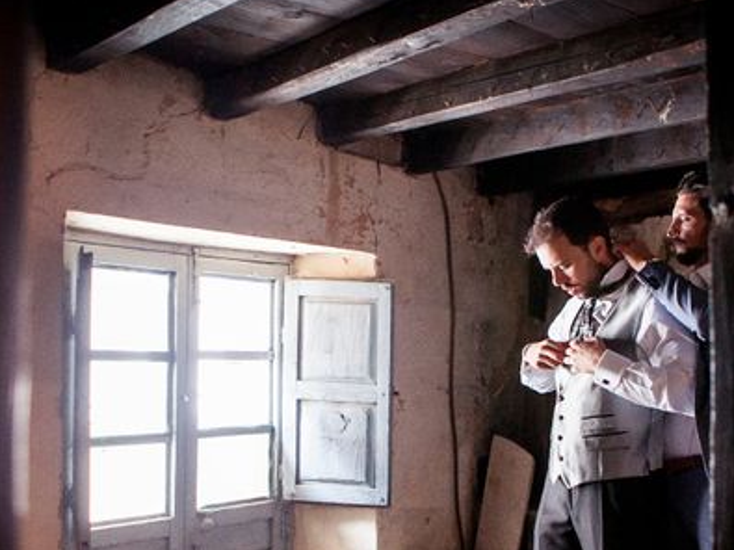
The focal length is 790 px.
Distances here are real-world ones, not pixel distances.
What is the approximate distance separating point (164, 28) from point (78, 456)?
66.1 inches

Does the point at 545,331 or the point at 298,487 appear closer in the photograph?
the point at 298,487

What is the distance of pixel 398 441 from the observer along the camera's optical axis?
3.95 meters

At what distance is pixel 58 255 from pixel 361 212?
60.8 inches

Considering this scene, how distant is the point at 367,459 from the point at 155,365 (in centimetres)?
112

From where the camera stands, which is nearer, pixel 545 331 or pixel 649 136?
pixel 649 136

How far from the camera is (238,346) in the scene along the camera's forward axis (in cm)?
391

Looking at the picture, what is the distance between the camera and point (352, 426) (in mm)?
3868

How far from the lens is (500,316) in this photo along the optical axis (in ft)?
15.0

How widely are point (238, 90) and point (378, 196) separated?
108 centimetres

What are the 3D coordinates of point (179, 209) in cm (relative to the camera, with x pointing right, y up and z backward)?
(-75, 26, -318)

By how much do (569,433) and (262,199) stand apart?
1.65 m

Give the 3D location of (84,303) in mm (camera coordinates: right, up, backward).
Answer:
(-1109, -113, -3075)

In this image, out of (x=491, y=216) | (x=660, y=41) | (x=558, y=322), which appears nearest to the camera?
(x=660, y=41)

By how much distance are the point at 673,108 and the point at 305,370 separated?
6.70ft

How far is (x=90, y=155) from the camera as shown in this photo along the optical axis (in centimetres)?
293

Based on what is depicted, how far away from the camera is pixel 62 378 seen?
2880 mm

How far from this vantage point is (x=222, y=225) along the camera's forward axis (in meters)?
3.32

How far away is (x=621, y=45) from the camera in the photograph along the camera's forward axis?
2.76 meters

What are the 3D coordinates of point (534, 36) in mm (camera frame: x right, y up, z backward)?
(593, 844, -2877)

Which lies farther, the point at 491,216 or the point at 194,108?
the point at 491,216

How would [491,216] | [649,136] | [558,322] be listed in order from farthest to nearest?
[491,216] > [649,136] > [558,322]

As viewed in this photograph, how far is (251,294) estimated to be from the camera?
4.00m
